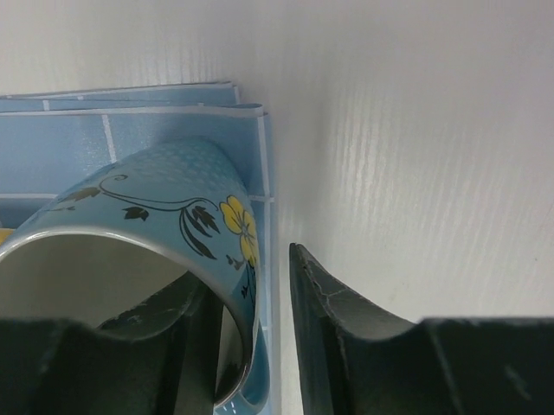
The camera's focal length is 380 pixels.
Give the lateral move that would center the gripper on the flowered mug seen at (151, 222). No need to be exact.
left by 3 cm
